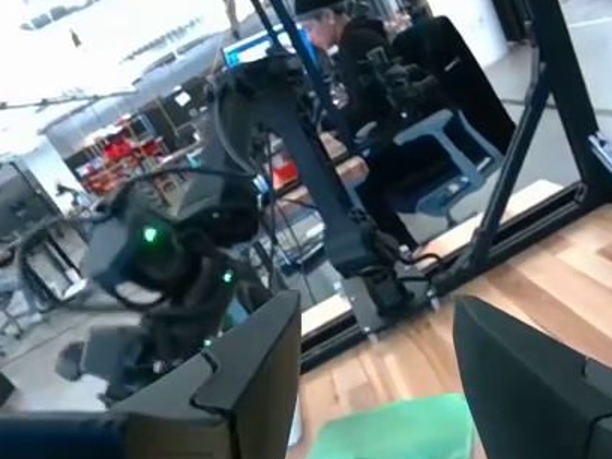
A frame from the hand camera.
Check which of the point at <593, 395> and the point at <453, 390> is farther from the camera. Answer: point at <453, 390>
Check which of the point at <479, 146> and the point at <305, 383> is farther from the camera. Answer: point at <479, 146>
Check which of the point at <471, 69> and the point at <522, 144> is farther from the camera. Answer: point at <471, 69>
